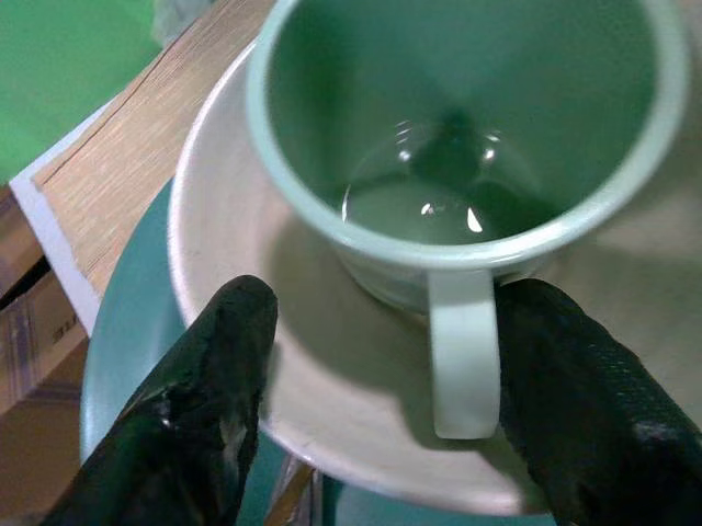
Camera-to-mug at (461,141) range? Roughly 5 inches
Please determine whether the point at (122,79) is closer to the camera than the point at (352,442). No
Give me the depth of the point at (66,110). Roughly 10 inches
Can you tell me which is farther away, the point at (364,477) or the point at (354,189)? The point at (354,189)
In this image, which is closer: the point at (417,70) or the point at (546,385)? The point at (546,385)
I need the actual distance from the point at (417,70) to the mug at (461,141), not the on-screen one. Roughly 1 inch
